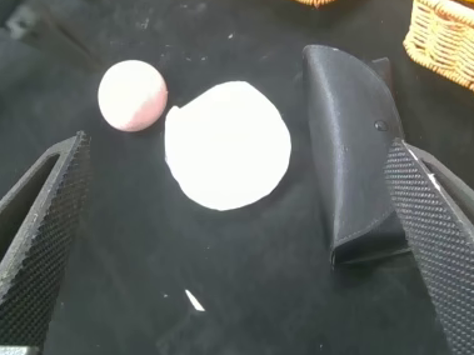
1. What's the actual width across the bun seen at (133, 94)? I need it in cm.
6.6 centimetres.
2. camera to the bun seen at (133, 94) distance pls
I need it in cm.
37.7 centimetres.
